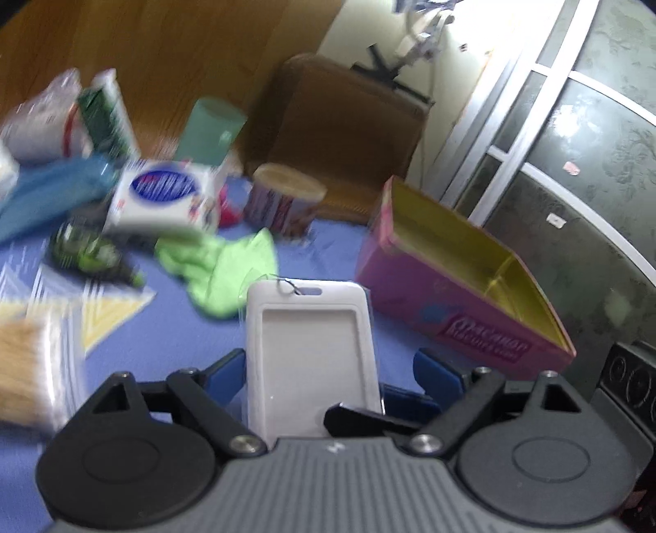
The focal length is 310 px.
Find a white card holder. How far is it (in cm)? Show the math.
Position in the image: (310, 359)
Endpoints: (246, 365), (374, 352)
Apparent size = √((374 − 246)² + (365 − 352)²) = 129 px
Real size ≈ 6.1 cm
Depth = focal length × real size ÷ apparent size = 310 × 6.1 ÷ 129 = 14.7 cm
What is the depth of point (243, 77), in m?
0.393
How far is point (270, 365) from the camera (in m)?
0.132
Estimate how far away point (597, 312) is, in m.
0.416
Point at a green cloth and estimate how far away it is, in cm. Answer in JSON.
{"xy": [217, 269], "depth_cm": 21.9}
